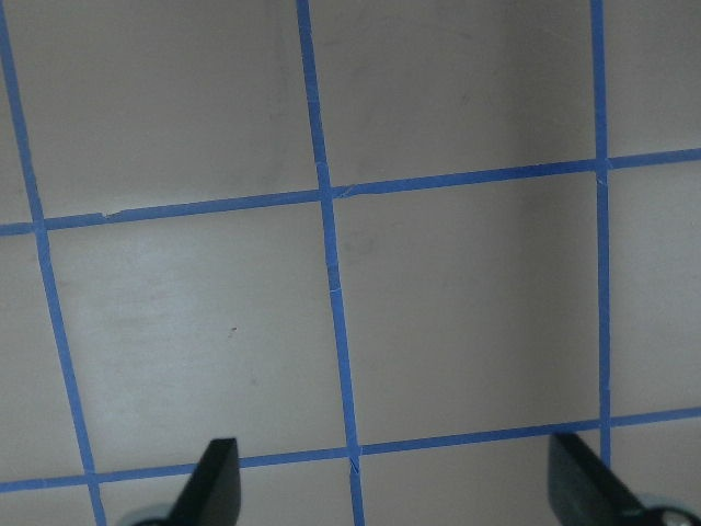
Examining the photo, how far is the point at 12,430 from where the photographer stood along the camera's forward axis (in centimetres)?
46.7

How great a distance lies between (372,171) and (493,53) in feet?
0.455

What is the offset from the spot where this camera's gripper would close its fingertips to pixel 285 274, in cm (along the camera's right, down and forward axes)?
(-7.1, -4.8, 28.9)

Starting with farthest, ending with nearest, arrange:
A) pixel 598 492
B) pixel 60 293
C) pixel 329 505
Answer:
pixel 329 505, pixel 60 293, pixel 598 492

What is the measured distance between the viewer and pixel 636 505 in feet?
0.363

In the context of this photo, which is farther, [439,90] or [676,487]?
[676,487]

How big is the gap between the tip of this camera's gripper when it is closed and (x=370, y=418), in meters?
0.326

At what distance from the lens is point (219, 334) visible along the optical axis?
457 mm

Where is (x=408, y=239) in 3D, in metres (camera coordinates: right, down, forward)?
(0.048, -0.021, 0.447)

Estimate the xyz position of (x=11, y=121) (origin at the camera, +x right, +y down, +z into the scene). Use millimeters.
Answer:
(-284, -118, 421)

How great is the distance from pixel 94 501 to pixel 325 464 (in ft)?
0.728

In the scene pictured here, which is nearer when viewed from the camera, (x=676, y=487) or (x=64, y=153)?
(x=64, y=153)

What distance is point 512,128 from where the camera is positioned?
1.420 feet

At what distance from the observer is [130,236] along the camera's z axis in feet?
1.445

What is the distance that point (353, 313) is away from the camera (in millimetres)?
457

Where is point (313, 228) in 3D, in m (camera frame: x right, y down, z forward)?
(-0.034, -0.030, 0.443)

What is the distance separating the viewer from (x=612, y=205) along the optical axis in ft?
1.463

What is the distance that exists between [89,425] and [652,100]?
57.6 centimetres

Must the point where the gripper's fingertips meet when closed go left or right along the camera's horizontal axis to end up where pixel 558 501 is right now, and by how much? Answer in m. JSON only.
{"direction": "right", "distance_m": 0.044}

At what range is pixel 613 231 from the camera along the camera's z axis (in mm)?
450

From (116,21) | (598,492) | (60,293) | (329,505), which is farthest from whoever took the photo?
(329,505)

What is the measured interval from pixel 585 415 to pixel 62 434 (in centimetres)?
48.7

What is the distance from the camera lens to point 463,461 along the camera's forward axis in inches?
19.04

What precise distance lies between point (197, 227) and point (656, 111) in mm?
406

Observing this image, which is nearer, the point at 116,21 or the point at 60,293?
the point at 116,21

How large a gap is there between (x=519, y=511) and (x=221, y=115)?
1.506ft

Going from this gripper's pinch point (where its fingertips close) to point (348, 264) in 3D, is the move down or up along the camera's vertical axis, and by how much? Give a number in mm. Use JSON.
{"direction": "up", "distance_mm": 56}
